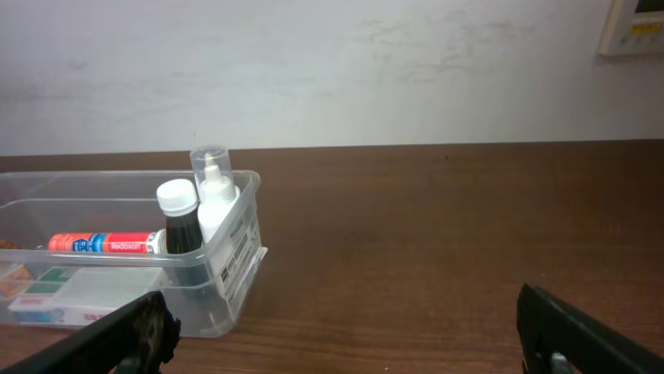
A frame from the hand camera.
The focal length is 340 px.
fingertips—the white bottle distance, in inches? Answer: about 8.0 inches
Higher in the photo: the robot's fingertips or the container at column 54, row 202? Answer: the container at column 54, row 202
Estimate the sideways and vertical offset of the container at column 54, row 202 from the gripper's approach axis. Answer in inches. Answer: left by 12.7 inches, then down by 4.2 inches
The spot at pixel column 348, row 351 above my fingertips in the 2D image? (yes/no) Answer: no
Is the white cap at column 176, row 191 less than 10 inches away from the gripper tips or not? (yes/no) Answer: yes
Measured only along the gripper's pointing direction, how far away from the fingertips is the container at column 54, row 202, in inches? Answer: about 10.7 inches
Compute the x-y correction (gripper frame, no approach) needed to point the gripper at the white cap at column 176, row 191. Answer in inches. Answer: left by 4.9 inches, then down by 1.8 inches
